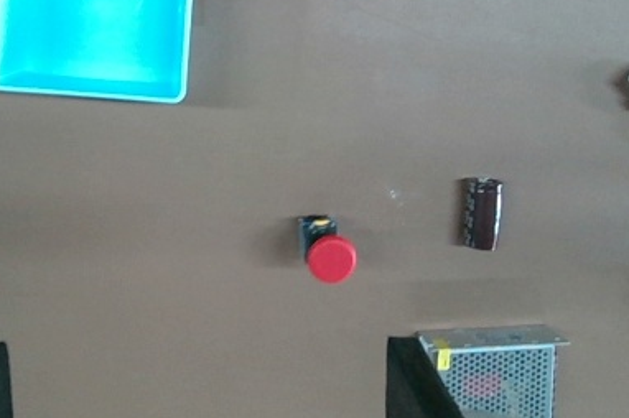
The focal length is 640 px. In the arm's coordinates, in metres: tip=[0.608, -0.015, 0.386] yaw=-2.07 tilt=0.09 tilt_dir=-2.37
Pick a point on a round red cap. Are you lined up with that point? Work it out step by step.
Round red cap: pixel (330, 255)
Going straight down, the gripper lands at: (193, 135)
Error right in the picture ≈ 0.104 m
Error up in the picture ≈ -0.089 m
Picture right, in the arm's axes = (cos(yaw), sin(yaw)) = (cos(-2.07), sin(-2.07)) = (-0.479, -0.878)
Picture up, in the arm's axes = (-sin(yaw), cos(yaw)) = (0.878, -0.479)
Move = error right × picture right + error up × picture up = 0.104 × (-0.479, -0.878) + (-0.089) × (0.878, -0.479) = (-0.128, -0.049) m
Goal = tip + move = (0.608, -0.015) + (-0.128, -0.049) = (0.480, -0.064) m
Length of the move = √((-0.128)² + (-0.049)²) = 0.137 m
Lined up (within 0.02 m)? 0.137 ≥ 0.02, so no
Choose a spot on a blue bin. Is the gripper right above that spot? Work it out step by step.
Blue bin: pixel (93, 23)
Going straight down, the gripper lands at: (193, 135)
Error right in the picture ≈ -0.083 m
Error up in the picture ≈ 0.097 m
Picture right, in the arm's axes = (cos(yaw), sin(yaw)) = (cos(-2.07), sin(-2.07)) = (-0.479, -0.878)
Picture up, in the arm's axes = (-sin(yaw), cos(yaw)) = (0.878, -0.479)
Move = error right × picture right + error up × picture up = -0.083 × (-0.479, -0.878) + 0.097 × (0.878, -0.479) = (0.125, 0.026) m
Goal = tip + move = (0.608, -0.015) + (0.125, 0.026) = (0.733, 0.011) m
Length of the move = √(0.125² + 0.026²) = 0.128 m
Lined up (within 0.02 m)? 0.128 ≥ 0.02, so no
